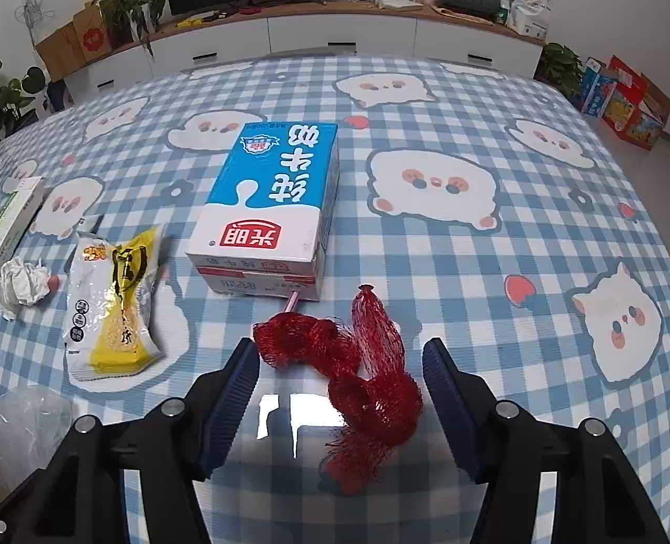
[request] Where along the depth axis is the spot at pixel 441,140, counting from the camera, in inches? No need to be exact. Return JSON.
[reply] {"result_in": 10}
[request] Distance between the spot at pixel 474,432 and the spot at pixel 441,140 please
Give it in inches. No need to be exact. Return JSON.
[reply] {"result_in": 10}
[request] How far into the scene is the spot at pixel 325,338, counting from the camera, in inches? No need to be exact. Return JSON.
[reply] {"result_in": 5}
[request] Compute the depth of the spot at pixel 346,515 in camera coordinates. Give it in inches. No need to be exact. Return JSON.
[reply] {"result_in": 5}
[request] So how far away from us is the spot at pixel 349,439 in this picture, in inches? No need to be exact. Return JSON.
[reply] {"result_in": 5}
